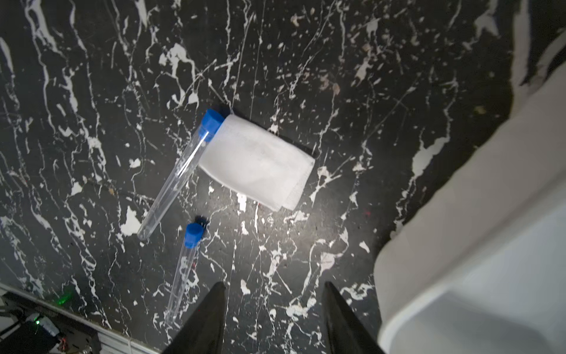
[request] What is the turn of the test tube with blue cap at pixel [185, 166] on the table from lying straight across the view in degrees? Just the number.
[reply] 48
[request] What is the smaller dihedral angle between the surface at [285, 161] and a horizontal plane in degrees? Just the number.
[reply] 3
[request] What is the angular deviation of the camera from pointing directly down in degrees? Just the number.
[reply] 22
